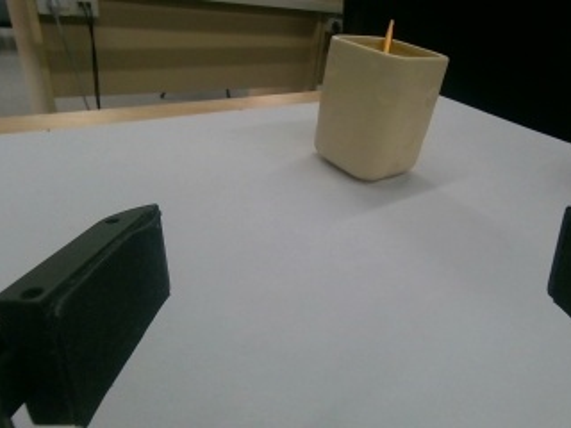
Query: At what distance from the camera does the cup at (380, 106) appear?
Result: Its depth is about 12.0 in.
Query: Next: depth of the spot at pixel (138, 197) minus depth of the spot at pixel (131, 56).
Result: Something like -46.5 in.
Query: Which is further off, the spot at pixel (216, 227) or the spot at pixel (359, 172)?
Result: The spot at pixel (359, 172) is more distant.
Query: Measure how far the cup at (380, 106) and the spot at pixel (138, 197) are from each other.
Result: It's about 7.8 in.
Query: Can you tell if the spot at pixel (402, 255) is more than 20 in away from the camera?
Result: Nope.
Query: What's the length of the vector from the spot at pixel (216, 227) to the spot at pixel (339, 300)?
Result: roughly 3.9 in
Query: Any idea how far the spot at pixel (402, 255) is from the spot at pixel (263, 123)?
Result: About 9.8 in, straight-line.
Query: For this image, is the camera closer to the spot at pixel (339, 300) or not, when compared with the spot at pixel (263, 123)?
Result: Yep.
